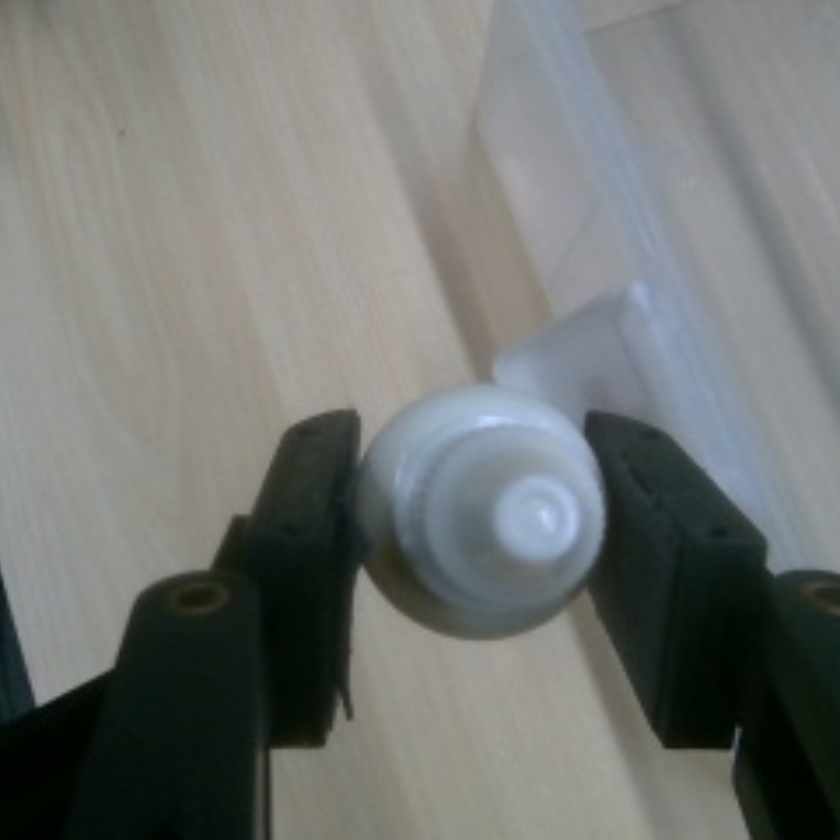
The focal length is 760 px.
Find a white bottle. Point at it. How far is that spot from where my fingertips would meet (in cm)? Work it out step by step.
Where the fingertips would meet: pixel (457, 464), depth: about 11.2 cm
White bottle: pixel (477, 481), depth: about 7.9 cm
Ahead = object depth - fingertip depth = 7.9 - 11.2 = -3.3 cm
Right of the fingertips: about -0.1 cm
Down from the fingertips: about 0.0 cm
Distance = sqrt(ahead^2 + right^2 + down^2) = sqrt((-3.3)^2 + (-0.1)^2 + 0.0^2) = 3.3 cm
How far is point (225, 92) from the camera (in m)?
0.29
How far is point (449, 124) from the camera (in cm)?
29.2
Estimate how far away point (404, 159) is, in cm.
29.0
